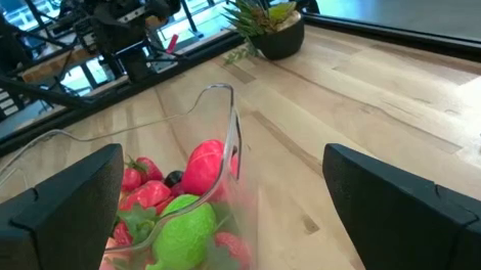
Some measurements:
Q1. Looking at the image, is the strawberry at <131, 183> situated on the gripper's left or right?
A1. Left

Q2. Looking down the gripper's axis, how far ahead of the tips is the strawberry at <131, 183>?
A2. Approx. 19.7 centimeters

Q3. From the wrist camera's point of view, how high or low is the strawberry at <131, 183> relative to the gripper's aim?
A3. 14.4 centimeters down

